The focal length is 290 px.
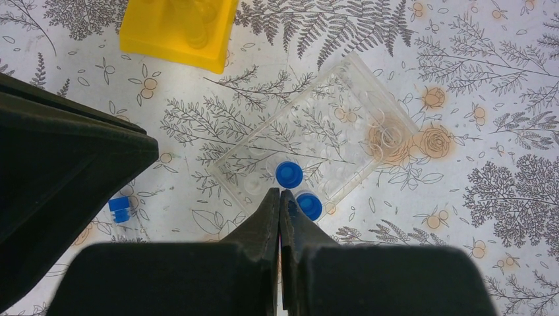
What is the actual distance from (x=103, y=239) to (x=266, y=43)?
0.636 feet

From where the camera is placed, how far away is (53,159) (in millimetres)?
83

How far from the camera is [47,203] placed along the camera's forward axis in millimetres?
90

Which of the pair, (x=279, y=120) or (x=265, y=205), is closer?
(x=265, y=205)

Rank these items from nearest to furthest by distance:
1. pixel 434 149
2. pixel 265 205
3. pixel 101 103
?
1. pixel 265 205
2. pixel 101 103
3. pixel 434 149

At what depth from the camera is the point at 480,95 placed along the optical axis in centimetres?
25.2

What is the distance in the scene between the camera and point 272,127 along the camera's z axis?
0.226 meters

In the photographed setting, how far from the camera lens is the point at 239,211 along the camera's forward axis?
0.713ft

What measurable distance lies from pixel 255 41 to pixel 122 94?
0.111 meters

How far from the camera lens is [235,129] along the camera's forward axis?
0.731 feet

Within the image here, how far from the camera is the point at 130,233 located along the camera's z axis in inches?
8.12

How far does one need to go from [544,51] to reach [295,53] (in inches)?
9.34

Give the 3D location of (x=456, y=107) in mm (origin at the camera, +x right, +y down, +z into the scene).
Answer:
(153, -47, 248)

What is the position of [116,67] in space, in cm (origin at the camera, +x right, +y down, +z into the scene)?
(-12.6, -7.2, 21.5)

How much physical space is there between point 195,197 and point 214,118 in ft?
0.206

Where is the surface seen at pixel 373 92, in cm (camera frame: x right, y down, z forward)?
(7.7, -5.8, 23.9)

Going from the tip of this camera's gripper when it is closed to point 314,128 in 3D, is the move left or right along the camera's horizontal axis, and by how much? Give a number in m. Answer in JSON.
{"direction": "right", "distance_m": 0.027}

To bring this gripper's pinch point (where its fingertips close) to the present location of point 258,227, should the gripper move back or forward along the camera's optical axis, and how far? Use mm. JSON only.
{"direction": "back", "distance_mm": 58}

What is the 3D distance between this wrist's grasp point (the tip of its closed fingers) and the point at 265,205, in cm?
3.3

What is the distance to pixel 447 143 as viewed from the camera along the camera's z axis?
244 mm

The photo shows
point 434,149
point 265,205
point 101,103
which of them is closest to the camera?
point 265,205

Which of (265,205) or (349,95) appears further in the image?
(349,95)

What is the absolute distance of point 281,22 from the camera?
235 millimetres

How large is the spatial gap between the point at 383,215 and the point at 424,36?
6.39 inches

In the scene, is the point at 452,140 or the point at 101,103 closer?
the point at 101,103

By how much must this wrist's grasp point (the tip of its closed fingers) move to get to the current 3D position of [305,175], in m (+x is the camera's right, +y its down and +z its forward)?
(0.019, -0.007, 0.077)

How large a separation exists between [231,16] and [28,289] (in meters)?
0.210
